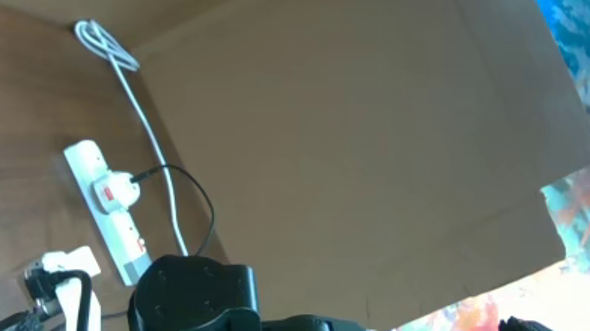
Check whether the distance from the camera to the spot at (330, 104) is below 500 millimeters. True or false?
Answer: False.
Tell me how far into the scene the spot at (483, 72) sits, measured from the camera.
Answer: About 967 millimeters.
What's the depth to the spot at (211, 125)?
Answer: About 1041 millimeters.
